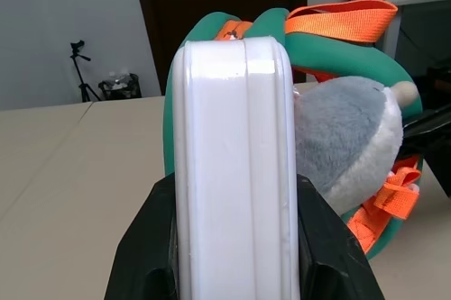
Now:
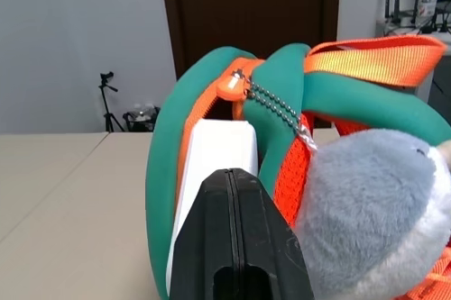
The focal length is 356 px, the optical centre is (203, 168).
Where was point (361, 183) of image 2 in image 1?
[332, 113]
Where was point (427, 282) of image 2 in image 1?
[388, 191]
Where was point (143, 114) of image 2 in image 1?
[119, 82]
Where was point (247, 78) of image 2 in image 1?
[240, 39]
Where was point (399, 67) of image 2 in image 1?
[360, 26]
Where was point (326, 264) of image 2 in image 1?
[308, 176]
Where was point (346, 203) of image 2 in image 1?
[322, 128]
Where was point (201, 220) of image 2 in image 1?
on the gripper
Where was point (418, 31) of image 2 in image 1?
out of view
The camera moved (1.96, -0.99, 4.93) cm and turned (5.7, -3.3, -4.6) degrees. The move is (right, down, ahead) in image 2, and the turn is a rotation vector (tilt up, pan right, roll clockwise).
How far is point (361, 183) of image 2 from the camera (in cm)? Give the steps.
Same point in image 1: (332, 113)
Lens distortion: small
Corrected for the turn = (332, 113) rotated by (-5.7, 3.3, 4.6) degrees = (357, 159)
Parallax in y = 159 - 183 = -24 px
Pixels from centre = 159 - 168 = -9 px
Depth = (focal length · move down - pixels from centre · move ahead) / parallax = (356 · (-0.99) - (-9) · 4.93) / (-24) = (-352.44 - (-44.37)) / (-24) = -308.07 / (-24) = 12.8 cm
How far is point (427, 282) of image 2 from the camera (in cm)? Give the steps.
Same point in image 1: (388, 191)
Lens distortion: small
Corrected for the turn = (388, 191) rotated by (-5.7, 3.3, 4.6) degrees = (414, 245)
Parallax in y = 245 - 282 = -37 px
Pixels from centre = 245 - 168 = 77 px
Depth = (focal length · move down - pixels from centre · move ahead) / parallax = (356 · (-0.99) - 77 · 4.93) / (-37) = (-352.44 - 379.61) / (-37) = -732.05 / (-37) = 19.8 cm
